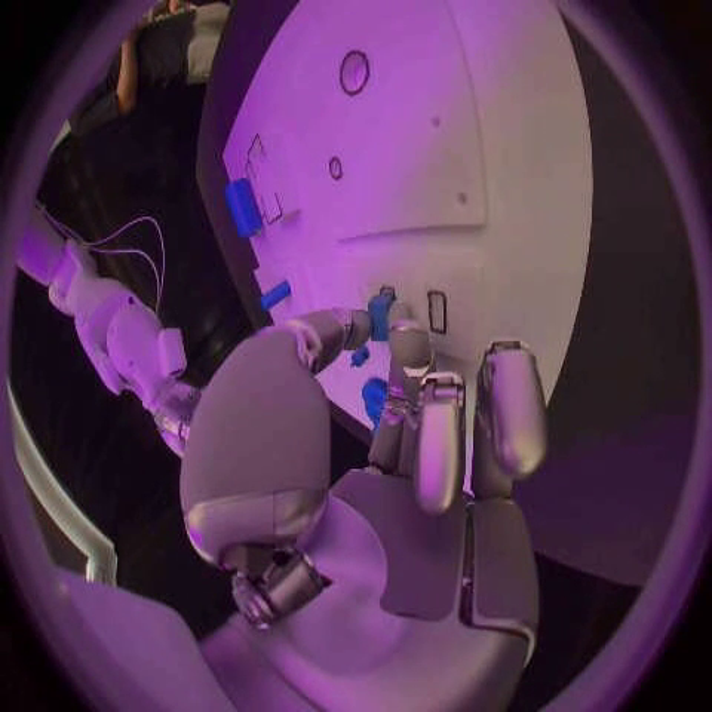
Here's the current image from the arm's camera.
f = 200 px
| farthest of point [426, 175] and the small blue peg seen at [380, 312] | The small blue peg seen at [380, 312] |
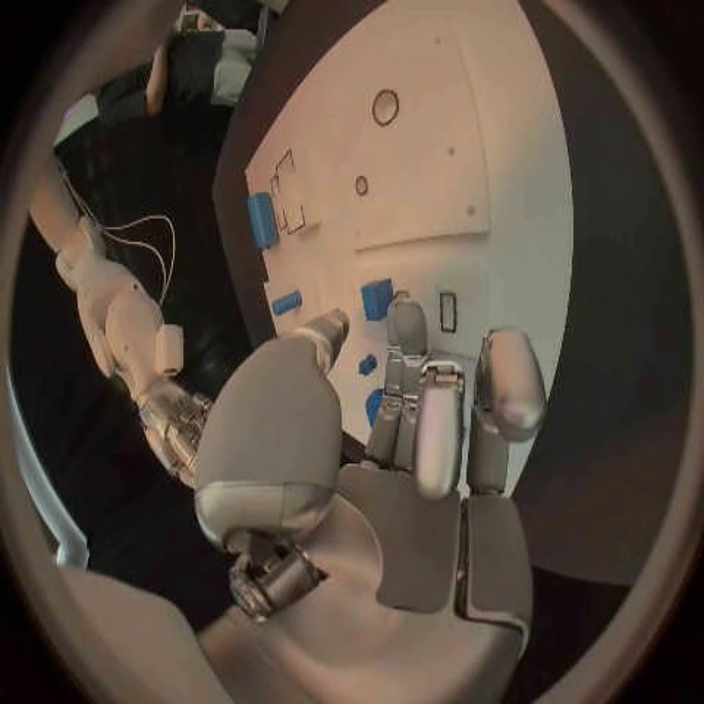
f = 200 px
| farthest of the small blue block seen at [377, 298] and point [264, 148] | Point [264, 148] |
